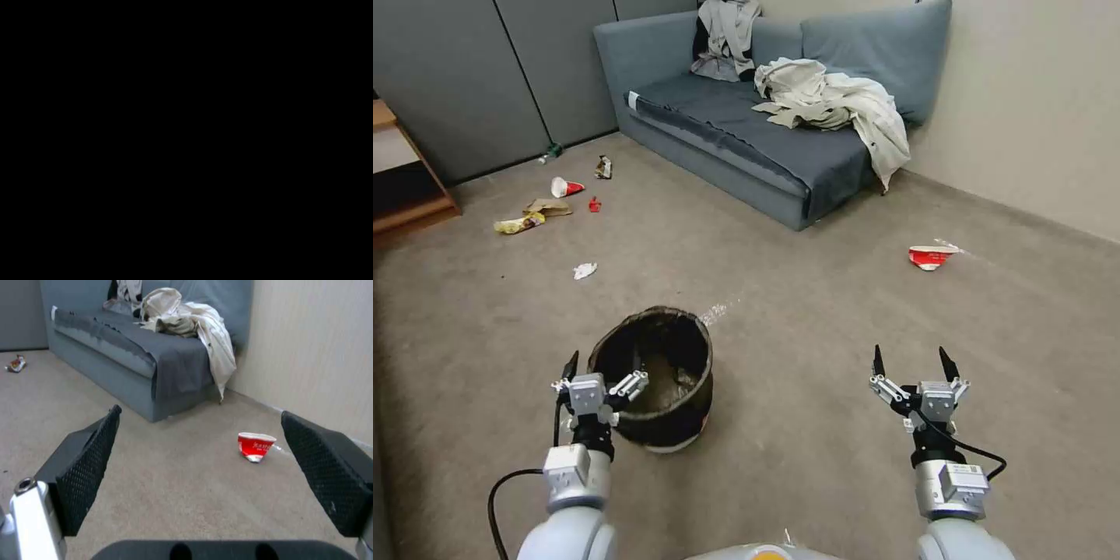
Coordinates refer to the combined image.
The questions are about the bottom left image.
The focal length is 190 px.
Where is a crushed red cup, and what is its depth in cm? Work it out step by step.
Pixel: (255, 446)
Edge pixels: (238, 446), (269, 449)
Apparent size = sqrt((269 - 238)**2 + (449 - 446)**2) = 31 px
Real size ~ 12.4 cm
Depth = focal length * real size / apparent size = 190 * 12.4 / 31 = 76.0 cm
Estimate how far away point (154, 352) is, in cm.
77.6
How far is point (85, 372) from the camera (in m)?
1.273
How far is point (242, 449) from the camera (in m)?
0.776
